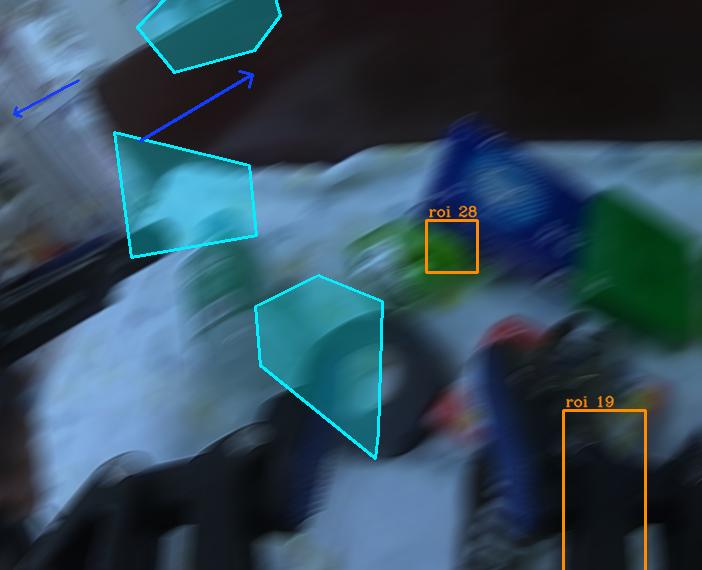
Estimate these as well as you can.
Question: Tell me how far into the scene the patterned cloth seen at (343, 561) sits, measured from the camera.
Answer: 0.175 metres

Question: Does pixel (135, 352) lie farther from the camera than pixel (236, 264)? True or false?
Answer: True

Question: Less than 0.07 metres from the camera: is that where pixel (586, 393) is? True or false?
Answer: False

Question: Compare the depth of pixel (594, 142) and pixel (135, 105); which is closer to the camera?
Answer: Pixel (594, 142)

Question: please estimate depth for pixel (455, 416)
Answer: 0.180 metres

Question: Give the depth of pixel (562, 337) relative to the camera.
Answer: 0.165 metres

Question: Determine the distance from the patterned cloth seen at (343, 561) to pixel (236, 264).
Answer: 0.169 metres

